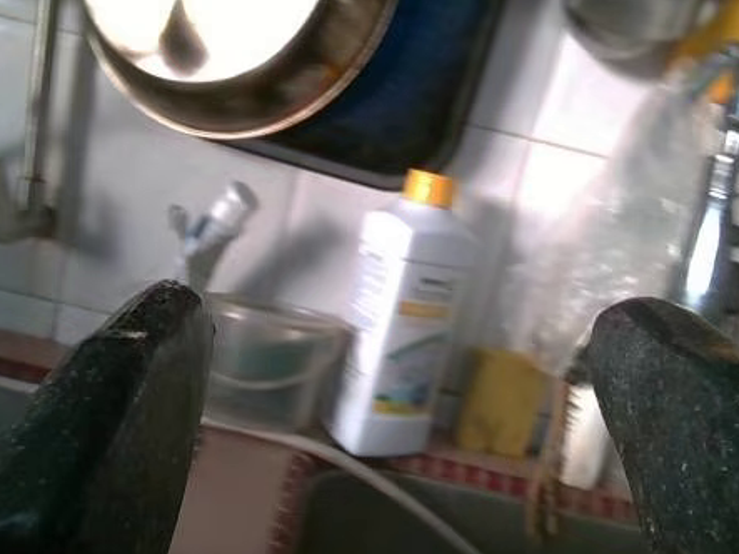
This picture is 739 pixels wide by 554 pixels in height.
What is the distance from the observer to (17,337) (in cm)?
59.4

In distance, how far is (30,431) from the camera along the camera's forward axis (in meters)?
0.062

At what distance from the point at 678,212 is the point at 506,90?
173mm

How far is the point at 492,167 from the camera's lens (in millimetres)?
585

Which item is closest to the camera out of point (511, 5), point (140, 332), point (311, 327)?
point (140, 332)

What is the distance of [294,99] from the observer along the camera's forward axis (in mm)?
517

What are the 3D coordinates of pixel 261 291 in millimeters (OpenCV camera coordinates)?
(-98, 12, 602)

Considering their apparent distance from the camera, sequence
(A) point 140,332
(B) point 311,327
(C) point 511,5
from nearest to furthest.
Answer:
(A) point 140,332
(B) point 311,327
(C) point 511,5

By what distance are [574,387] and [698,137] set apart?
0.711 ft

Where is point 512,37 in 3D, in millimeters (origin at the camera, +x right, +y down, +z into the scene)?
(119, -200, 567)

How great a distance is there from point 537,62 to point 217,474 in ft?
1.362

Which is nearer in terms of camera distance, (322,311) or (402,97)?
(402,97)

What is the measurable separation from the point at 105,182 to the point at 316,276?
20.2 centimetres

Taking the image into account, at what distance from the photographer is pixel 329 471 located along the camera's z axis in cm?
51.6

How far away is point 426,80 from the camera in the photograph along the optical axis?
0.523 metres

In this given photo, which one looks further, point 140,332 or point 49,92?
point 49,92

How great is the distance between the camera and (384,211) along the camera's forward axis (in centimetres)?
52.9

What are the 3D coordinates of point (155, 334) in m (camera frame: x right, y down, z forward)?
(-0.025, 0.007, 0.078)

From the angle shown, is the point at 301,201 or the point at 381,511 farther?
the point at 301,201

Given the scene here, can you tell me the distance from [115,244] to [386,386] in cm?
27.5

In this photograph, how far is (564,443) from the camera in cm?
56.7

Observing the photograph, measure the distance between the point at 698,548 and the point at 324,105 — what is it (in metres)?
0.476

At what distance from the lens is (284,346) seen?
494 millimetres
